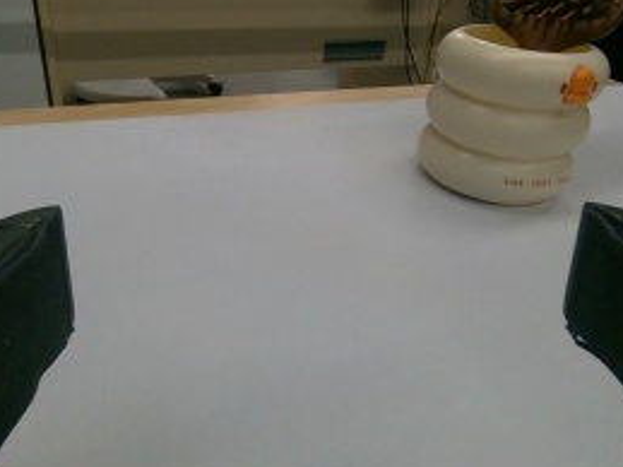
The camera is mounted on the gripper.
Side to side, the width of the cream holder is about ten centimetres.
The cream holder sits thirty centimetres from the camera.
